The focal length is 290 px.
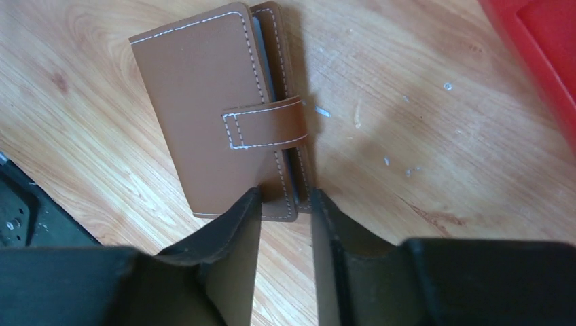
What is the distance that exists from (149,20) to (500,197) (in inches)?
7.81

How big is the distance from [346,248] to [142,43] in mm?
134

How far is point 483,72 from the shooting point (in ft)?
0.367

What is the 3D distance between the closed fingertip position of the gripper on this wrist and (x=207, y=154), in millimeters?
41

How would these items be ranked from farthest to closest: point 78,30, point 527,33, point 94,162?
point 94,162
point 78,30
point 527,33

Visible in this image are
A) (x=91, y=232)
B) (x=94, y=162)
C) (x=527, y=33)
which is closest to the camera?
(x=527, y=33)

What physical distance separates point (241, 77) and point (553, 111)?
11.0cm

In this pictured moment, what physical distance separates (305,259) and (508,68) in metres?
0.134

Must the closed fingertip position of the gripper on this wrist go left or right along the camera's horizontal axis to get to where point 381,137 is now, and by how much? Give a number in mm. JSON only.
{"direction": "right", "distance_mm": 50}

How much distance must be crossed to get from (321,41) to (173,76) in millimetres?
73

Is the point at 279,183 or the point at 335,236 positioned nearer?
the point at 335,236

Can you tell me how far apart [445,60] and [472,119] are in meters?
0.027

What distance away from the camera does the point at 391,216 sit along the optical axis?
0.472 feet

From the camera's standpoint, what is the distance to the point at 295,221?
0.548 feet

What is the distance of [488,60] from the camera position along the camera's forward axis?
0.362ft

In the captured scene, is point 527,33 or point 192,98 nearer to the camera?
point 527,33

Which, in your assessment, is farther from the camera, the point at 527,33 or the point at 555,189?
the point at 555,189

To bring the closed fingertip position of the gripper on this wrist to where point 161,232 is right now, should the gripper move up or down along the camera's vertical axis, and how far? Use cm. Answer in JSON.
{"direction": "down", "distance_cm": 3.5}

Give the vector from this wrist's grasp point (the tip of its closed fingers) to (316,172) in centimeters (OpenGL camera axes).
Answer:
(2.2, 1.2, -0.3)

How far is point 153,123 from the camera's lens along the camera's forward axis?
7.38 inches

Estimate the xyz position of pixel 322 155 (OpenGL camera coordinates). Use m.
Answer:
(0.019, 0.003, -0.148)

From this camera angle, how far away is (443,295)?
3.0 centimetres

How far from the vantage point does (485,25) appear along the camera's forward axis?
0.107 m

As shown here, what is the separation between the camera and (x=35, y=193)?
269 millimetres

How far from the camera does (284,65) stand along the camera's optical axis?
0.434 ft

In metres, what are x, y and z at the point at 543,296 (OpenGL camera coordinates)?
(0.027, -0.014, -0.030)

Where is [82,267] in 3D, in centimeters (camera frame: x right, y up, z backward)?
(-2.3, -1.2, -3.2)
